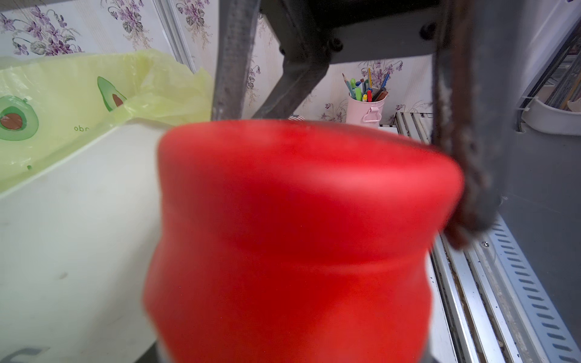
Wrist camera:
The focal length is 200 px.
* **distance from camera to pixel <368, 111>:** 51.3 centimeters.
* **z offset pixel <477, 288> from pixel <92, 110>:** 8.1 centimeters.
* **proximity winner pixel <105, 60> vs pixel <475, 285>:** Pixel <105, 60>.
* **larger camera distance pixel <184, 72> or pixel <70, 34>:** Pixel <70, 34>.
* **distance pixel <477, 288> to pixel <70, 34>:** 90.1 centimeters.
